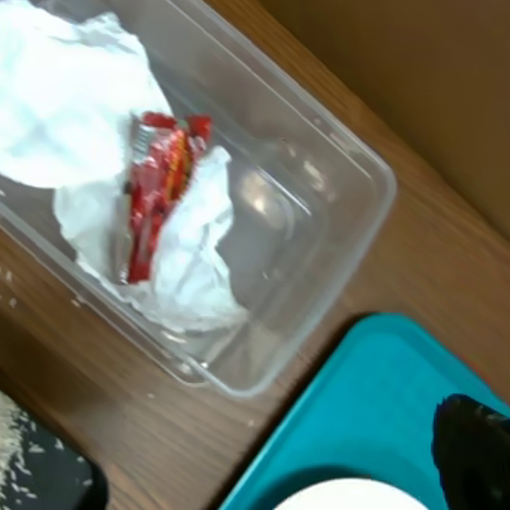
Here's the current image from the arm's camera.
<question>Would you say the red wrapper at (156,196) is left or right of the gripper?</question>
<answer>Left.</answer>
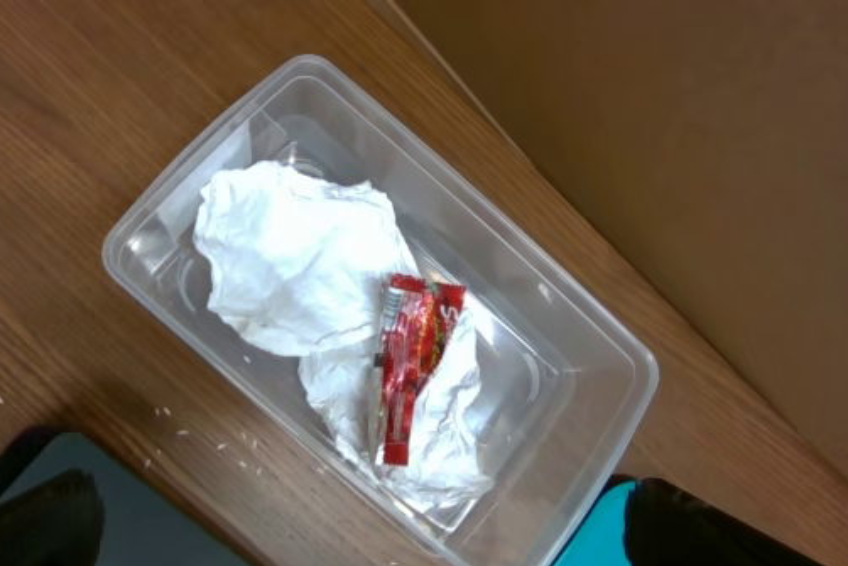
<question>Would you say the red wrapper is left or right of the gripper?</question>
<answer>Right.</answer>
